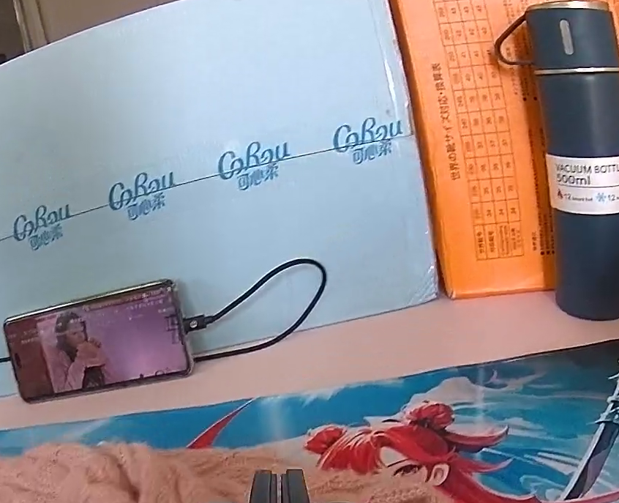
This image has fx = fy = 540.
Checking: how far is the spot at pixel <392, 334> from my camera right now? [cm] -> 40.2 centimetres
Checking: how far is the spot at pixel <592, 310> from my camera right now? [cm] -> 35.8 centimetres
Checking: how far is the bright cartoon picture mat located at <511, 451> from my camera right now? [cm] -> 24.2 centimetres
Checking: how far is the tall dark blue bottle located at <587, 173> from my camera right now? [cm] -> 33.2 centimetres
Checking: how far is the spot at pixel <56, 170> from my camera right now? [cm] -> 39.1 centimetres
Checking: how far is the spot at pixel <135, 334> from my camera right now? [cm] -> 40.0 centimetres
